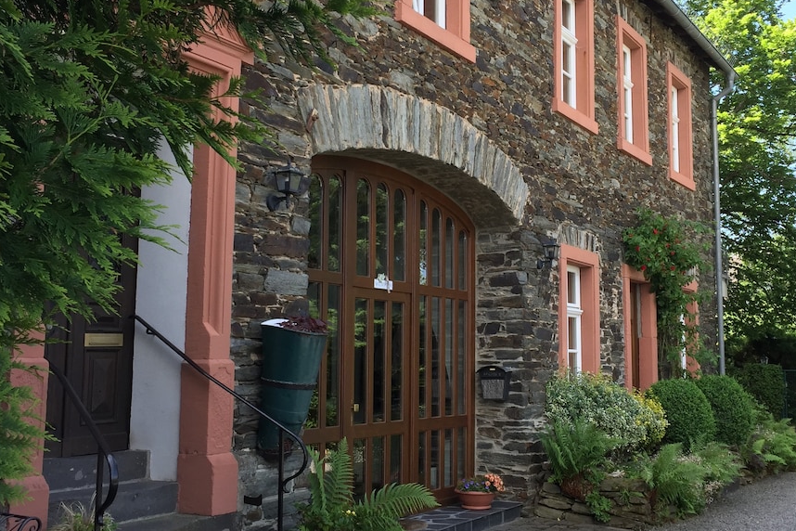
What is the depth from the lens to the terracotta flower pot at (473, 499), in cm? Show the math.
Opposite edges: (457, 493), (495, 495)
Actual span parallel to the image plane ≈ 35.1 cm
Apparent span = sqrt((495 - 457)^2 + (495 - 493)^2) = 38 px
Focal length ≈ 870 px
Depth = focal length * actual span / apparent span = 870 * 35.1 / 38 = 803.6 cm
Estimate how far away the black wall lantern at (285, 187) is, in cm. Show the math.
Opposite edges: (268, 209), (307, 175)
Actual span parallel to the image plane ≈ 32.8 cm
Apparent span = sqrt((307 - 268)^2 + (209 - 175)^2) = 52 px
Depth = focal length * actual span / apparent span = 870 * 32.8 / 52 = 548.8 cm
